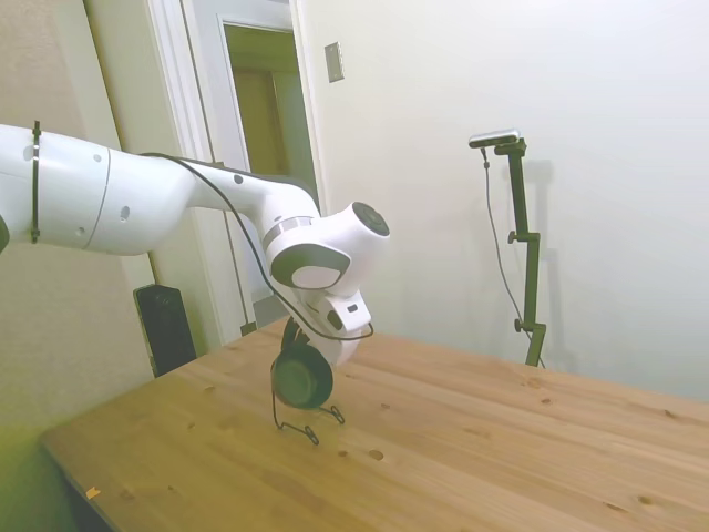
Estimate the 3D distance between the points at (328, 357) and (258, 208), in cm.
27.2
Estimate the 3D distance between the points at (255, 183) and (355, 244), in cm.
16.5
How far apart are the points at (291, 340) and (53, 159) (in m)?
0.493
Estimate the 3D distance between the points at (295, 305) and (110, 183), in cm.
39.3
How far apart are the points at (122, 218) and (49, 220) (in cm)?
5.9
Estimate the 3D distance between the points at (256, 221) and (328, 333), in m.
0.219
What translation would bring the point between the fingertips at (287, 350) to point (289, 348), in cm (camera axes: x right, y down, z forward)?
0.8, -0.9, -2.4
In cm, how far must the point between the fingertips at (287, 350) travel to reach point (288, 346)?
2.7
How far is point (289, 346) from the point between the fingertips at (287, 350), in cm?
3.0
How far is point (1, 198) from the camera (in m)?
0.368
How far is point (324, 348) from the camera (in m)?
0.732
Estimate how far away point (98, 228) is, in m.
0.421
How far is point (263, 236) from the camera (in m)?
0.612
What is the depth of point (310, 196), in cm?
65.7
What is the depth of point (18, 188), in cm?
37.4
